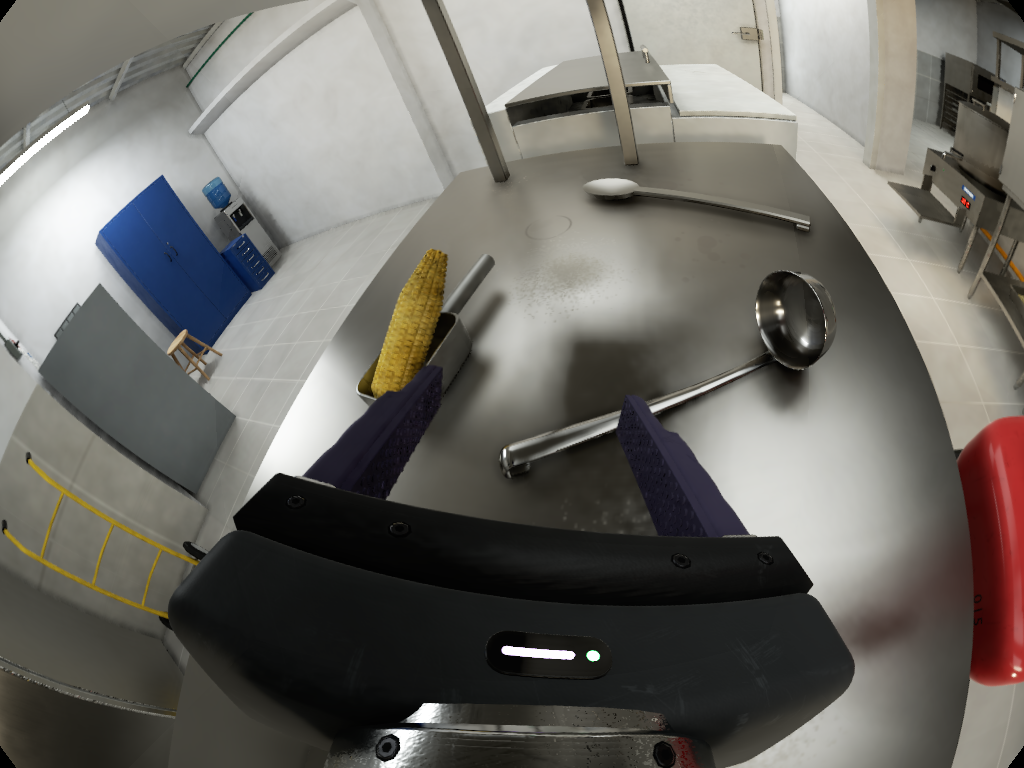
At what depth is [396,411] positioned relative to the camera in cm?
14.2

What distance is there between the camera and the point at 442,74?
2397 millimetres

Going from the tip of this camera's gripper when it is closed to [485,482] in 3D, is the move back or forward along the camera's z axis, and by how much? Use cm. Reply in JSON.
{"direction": "forward", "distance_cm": 9.8}

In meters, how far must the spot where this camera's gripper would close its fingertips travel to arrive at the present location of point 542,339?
0.19

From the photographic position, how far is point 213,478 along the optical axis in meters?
1.82

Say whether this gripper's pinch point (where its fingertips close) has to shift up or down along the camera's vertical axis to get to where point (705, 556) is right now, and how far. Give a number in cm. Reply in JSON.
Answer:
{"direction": "down", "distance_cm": 2.9}

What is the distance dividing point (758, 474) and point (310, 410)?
48.7 centimetres

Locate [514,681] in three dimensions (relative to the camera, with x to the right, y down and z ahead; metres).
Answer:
(0.000, 0.041, 0.041)

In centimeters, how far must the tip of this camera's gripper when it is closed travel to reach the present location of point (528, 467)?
10.8

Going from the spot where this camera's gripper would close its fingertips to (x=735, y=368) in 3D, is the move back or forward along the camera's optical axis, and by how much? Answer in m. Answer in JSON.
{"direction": "forward", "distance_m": 0.082}

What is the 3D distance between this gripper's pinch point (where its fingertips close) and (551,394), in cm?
13.5

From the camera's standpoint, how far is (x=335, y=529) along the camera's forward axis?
0.07 meters

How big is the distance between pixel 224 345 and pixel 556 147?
3.67 m

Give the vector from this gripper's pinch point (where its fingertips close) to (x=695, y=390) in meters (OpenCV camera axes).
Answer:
(0.140, -0.004, 0.079)

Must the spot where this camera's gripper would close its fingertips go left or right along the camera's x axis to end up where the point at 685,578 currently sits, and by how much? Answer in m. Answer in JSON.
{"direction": "right", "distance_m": 0.024}

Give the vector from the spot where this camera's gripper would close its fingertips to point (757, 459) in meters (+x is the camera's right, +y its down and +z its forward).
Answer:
(0.176, 0.048, 0.034)

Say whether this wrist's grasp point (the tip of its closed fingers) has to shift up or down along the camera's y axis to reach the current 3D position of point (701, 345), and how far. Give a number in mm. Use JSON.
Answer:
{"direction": "up", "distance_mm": 45}

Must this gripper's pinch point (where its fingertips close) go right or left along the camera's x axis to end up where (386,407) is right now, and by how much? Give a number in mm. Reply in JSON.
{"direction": "left", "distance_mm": 61}

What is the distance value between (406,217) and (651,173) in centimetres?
307.6

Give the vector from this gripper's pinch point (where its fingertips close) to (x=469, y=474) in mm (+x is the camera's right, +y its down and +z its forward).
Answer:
(-47, 68, 107)
